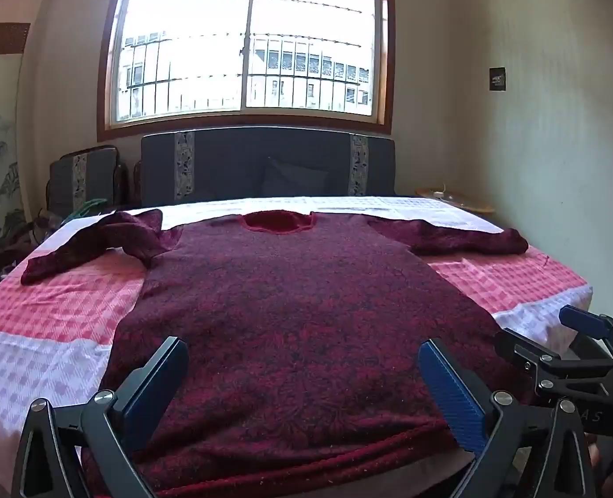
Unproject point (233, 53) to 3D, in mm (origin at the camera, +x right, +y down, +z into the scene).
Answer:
(-481, -1322, 1428)

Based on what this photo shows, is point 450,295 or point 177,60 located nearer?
point 450,295

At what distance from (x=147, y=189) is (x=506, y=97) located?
2.39m

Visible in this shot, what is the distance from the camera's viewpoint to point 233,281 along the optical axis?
33.2 centimetres

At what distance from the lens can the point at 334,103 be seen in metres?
1.77

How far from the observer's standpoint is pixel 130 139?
1323 mm

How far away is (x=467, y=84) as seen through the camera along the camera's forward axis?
5.208 ft

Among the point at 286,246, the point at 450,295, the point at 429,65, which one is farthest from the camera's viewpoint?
the point at 429,65

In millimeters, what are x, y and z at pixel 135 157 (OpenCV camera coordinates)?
(-1057, -575, 1375)

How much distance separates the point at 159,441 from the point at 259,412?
8.0cm

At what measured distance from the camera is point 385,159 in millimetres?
1604

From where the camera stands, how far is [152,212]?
0.48m

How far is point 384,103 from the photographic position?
1648mm

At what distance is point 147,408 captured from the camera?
0.217ft

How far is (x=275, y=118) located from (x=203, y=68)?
26.50 inches

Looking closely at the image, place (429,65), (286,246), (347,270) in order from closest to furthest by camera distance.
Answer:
(347,270)
(286,246)
(429,65)

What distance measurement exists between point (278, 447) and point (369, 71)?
217.7 cm

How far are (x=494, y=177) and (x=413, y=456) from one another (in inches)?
78.76

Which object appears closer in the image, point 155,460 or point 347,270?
point 155,460

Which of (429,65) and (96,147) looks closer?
(96,147)

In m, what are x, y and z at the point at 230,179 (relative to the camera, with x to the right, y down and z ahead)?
(-0.415, -0.383, 1.419)

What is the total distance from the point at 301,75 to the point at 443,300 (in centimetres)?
184.6

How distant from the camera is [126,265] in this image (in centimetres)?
38.2
